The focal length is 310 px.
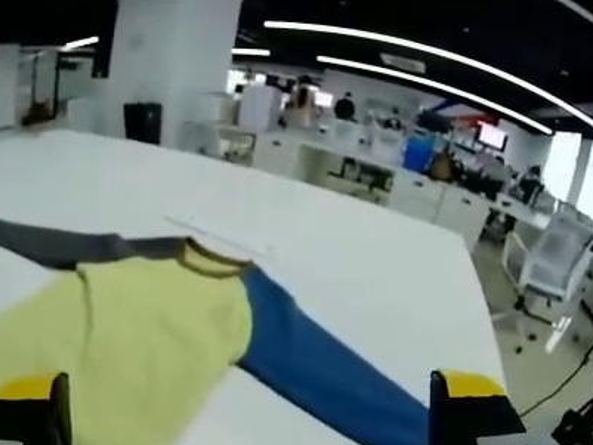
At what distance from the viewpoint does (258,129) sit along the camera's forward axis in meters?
2.63

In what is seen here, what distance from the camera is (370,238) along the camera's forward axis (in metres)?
0.80

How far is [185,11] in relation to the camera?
2.45 m

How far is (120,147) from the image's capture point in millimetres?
1287

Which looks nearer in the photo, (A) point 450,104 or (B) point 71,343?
(B) point 71,343

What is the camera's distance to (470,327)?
501 mm

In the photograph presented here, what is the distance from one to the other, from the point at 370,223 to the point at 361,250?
21.2 cm

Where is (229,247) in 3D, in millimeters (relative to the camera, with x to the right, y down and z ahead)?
(-129, 49, 602)

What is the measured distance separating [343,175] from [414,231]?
399.7 centimetres

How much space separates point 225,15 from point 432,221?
3069 millimetres

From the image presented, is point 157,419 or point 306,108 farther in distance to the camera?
point 306,108

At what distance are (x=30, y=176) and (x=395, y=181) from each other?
87.90 inches

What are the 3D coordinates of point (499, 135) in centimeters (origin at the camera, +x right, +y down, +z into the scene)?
(329.8, -141.1, 414.4)

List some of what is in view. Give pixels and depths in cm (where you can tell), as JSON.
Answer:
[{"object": "white pillar", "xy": [169, 53], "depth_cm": 258.1}, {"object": "shirt", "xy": [132, 334], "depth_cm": 32.2}, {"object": "office chair", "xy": [552, 269]}]

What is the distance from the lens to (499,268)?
2.92m

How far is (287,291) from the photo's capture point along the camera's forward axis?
50.1 cm

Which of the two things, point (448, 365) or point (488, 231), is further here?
point (488, 231)

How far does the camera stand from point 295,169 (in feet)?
8.43
